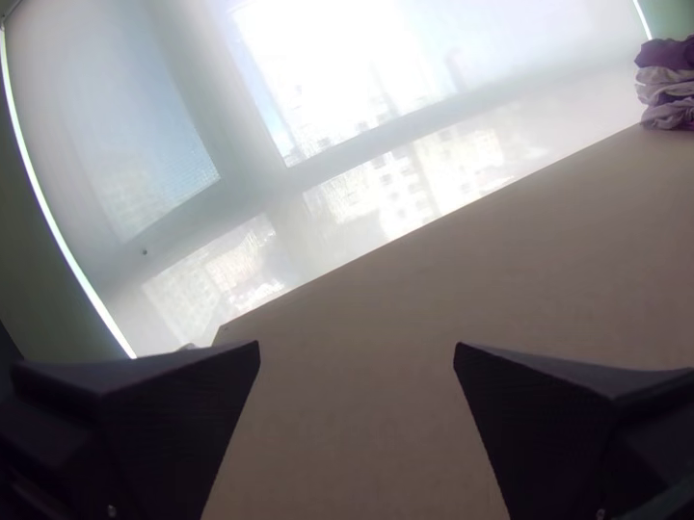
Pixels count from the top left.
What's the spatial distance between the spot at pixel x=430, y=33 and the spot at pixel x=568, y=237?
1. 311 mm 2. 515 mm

2. 515 mm

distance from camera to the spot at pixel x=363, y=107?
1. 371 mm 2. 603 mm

2. 603 mm

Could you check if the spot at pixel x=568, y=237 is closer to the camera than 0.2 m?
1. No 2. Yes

1. No

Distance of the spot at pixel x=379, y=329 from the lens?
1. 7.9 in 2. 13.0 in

2. 13.0 in

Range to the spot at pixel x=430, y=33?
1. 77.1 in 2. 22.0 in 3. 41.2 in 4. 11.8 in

2. 22.0 in

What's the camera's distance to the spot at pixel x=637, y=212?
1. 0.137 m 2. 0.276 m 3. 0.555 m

2. 0.276 m

